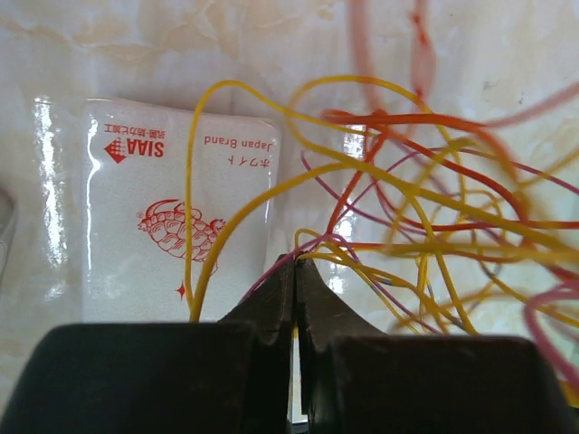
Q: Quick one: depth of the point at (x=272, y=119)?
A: The camera is 6.3in from the point at (x=272, y=119).
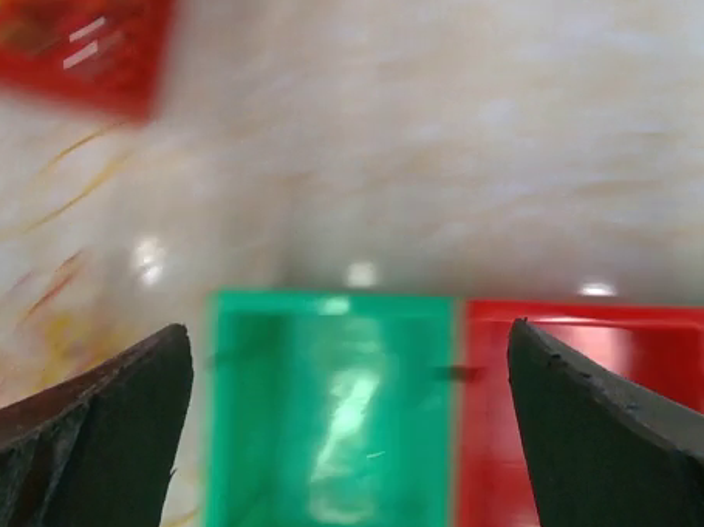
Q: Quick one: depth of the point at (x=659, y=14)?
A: The camera is 13.6in from the point at (x=659, y=14).
